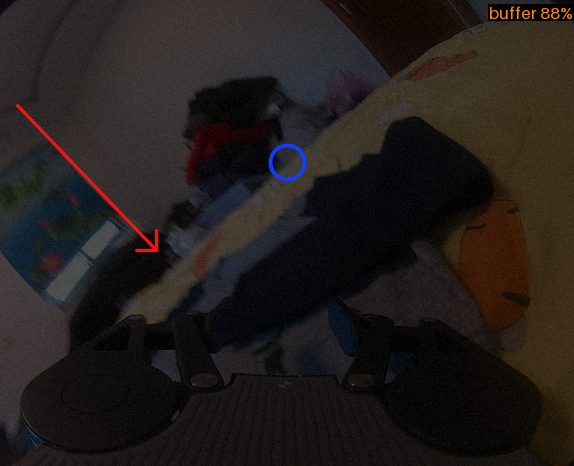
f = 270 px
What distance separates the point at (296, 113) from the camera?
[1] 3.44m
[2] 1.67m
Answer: 2
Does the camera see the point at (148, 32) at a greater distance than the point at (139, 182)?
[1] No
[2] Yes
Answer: 1
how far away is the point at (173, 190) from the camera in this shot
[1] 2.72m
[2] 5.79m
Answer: 1
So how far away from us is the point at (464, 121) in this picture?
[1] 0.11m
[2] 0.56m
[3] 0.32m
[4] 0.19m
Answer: 4
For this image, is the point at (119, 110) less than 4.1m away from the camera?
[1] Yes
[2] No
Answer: 1
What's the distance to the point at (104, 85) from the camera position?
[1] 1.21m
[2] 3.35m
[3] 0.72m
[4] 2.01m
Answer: 4
